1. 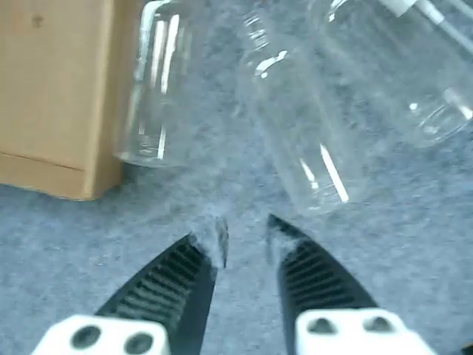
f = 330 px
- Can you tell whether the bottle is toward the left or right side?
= right
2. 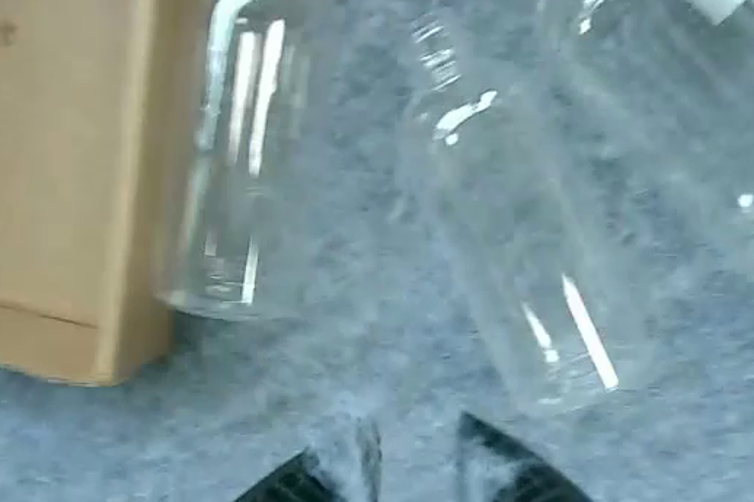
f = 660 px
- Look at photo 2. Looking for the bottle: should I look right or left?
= right
